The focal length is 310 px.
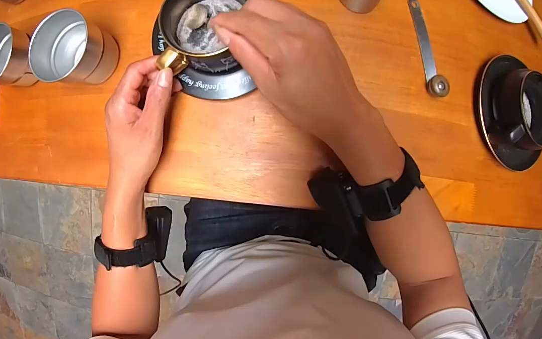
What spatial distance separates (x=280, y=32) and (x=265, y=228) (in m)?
0.38

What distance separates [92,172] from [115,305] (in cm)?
16.5

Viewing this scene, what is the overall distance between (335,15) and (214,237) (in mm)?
401

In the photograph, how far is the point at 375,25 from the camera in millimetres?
313

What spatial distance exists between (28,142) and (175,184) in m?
0.23

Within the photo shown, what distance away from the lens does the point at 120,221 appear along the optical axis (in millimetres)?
284

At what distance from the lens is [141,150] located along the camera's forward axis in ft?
0.88

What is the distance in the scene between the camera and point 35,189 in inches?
44.08

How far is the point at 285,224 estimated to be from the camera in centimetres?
51.4

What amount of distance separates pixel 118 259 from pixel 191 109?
18.2 centimetres

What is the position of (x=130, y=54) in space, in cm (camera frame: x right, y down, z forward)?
(-15.7, -13.9, 31.7)

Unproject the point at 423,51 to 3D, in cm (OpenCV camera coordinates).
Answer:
(18.4, -13.8, 31.0)

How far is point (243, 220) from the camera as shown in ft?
1.72

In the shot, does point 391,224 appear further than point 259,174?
No

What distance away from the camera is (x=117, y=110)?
0.836 feet

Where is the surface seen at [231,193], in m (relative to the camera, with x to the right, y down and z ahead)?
(-0.043, 0.026, 0.332)

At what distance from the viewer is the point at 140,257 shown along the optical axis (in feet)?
1.01

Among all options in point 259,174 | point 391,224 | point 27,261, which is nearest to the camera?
point 391,224

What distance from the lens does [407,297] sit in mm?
307

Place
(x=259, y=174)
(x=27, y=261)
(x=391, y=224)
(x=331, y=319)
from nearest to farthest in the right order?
(x=331, y=319), (x=391, y=224), (x=259, y=174), (x=27, y=261)

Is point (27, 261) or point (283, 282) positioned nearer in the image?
point (283, 282)

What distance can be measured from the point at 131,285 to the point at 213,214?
0.25m
